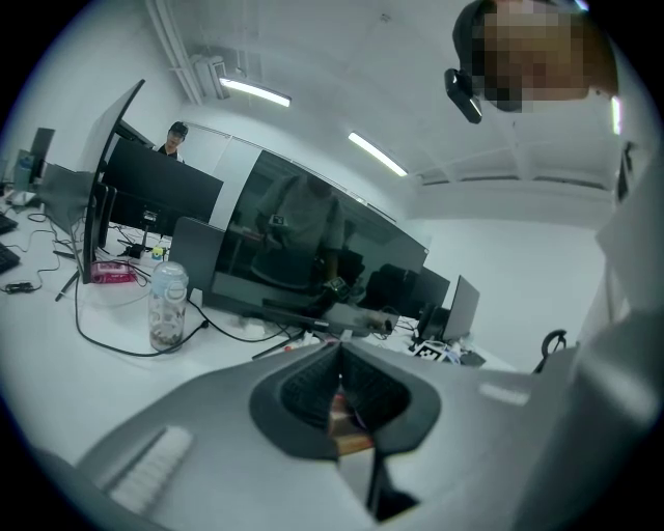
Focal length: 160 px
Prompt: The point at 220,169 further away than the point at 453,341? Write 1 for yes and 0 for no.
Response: 1

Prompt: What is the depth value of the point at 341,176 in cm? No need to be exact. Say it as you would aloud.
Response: Two hundred eighty-eight centimetres.

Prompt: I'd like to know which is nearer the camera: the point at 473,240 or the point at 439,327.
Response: The point at 439,327.

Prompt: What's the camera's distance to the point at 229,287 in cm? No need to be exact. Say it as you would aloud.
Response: Thirty-two centimetres.

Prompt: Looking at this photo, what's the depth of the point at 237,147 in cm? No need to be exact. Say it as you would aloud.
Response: Two hundred six centimetres.

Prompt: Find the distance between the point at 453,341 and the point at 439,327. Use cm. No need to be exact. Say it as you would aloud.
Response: Nineteen centimetres.

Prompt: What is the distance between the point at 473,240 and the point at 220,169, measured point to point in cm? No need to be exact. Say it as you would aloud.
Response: Four hundred fifty-five centimetres.

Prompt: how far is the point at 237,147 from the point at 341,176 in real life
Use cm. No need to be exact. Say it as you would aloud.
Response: Two hundred one centimetres.

